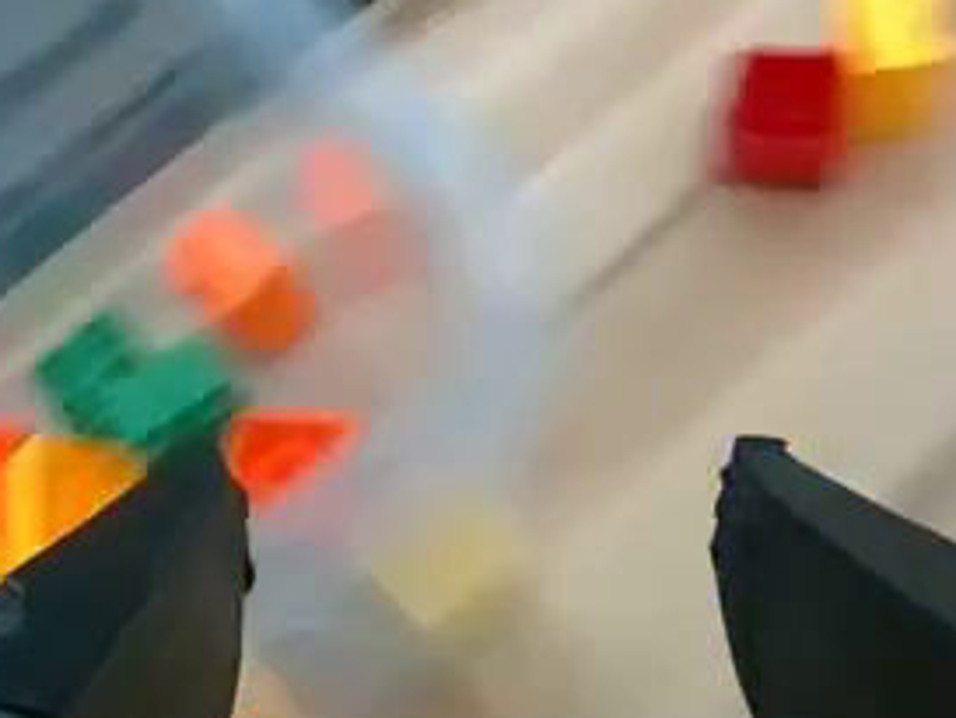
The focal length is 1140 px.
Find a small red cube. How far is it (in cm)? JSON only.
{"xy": [786, 117], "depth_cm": 30.0}
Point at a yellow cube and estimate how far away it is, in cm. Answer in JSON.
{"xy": [898, 40], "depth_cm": 29.1}
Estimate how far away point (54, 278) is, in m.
0.373
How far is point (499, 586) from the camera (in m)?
0.284
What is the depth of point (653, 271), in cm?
31.5
